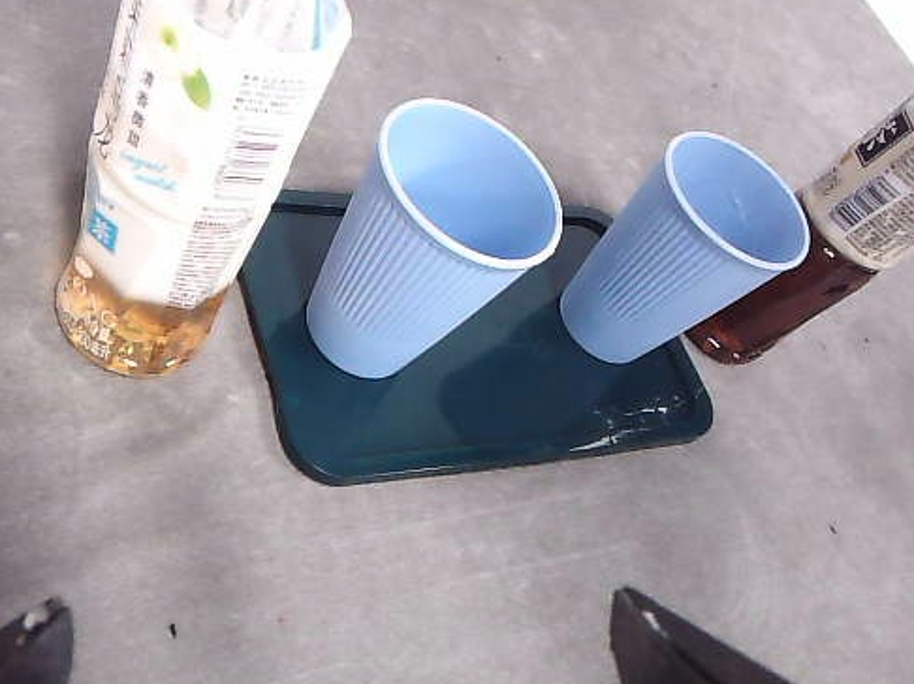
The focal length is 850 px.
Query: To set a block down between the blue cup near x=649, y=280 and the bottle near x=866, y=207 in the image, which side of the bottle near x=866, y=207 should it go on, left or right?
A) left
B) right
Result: A
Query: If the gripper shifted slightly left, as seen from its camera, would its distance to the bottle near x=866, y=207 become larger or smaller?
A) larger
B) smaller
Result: A
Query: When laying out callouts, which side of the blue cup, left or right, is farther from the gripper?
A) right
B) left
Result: A
